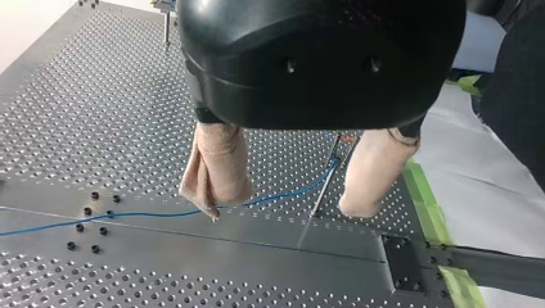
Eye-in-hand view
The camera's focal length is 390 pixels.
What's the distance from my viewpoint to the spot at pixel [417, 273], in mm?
Somewhere near 603 mm.
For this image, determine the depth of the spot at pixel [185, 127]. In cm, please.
Looks like 74.6 cm.
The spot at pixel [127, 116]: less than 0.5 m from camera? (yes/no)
No.
